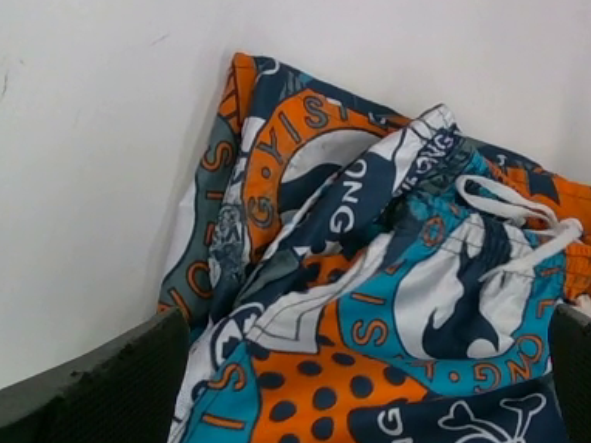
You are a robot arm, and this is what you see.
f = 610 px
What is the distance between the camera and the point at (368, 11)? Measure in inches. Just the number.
16.7

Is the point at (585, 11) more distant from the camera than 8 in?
Yes

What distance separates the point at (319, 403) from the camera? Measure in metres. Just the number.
0.314

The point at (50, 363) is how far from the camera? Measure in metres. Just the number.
0.311

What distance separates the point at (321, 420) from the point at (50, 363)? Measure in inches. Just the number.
5.4

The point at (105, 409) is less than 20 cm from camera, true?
Yes

